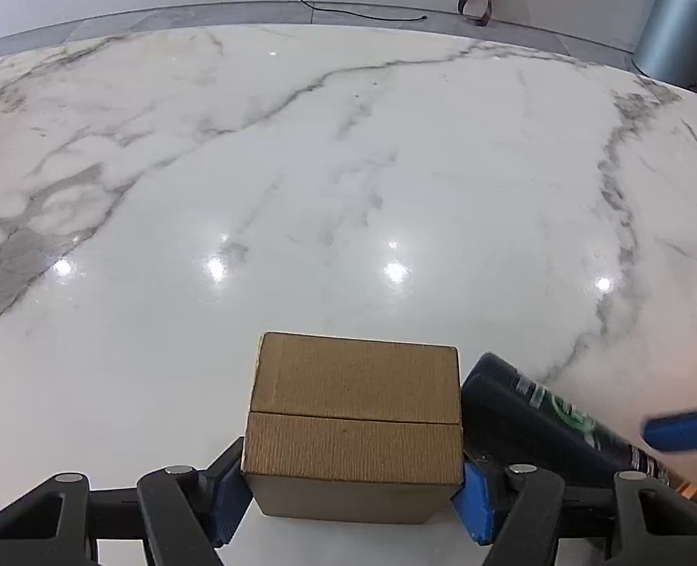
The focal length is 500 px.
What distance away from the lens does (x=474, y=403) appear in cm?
16.4

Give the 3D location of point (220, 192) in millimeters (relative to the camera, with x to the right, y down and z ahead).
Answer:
(-68, -49, 260)

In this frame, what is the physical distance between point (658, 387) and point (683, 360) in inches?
1.07

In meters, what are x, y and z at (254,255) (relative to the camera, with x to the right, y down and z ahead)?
(-0.044, -0.013, 0.235)

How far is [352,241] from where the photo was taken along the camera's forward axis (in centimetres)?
24.4

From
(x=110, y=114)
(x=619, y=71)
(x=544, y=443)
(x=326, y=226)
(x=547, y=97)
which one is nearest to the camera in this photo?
(x=544, y=443)

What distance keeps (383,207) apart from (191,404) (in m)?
0.138

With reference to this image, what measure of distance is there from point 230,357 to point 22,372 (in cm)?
9.8

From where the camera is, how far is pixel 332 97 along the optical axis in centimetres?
32.5

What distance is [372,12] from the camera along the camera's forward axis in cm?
137.5

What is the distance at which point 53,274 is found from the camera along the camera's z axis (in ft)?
0.727

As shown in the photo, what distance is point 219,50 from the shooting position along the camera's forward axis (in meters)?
0.366

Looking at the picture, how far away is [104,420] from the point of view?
0.586 feet

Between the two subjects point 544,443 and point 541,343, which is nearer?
point 544,443

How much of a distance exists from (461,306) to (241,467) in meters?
0.135

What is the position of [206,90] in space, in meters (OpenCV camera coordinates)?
(-0.098, -0.136, 0.326)

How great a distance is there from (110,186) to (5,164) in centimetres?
10.1

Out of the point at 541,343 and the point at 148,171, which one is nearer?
the point at 541,343

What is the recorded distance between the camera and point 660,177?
307 millimetres

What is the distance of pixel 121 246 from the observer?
0.769 ft

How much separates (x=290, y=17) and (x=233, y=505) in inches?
57.99

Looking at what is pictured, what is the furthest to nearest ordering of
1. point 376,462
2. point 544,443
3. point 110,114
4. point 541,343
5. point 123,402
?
point 110,114
point 541,343
point 123,402
point 544,443
point 376,462

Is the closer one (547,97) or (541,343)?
(541,343)
